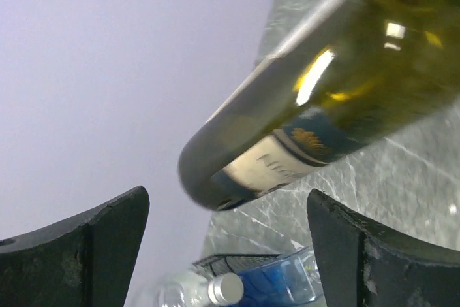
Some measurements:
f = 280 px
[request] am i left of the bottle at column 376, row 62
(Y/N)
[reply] Y.
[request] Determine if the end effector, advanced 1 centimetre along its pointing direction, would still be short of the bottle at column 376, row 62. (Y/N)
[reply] Y.
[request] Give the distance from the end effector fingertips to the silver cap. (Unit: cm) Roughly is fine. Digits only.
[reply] 21
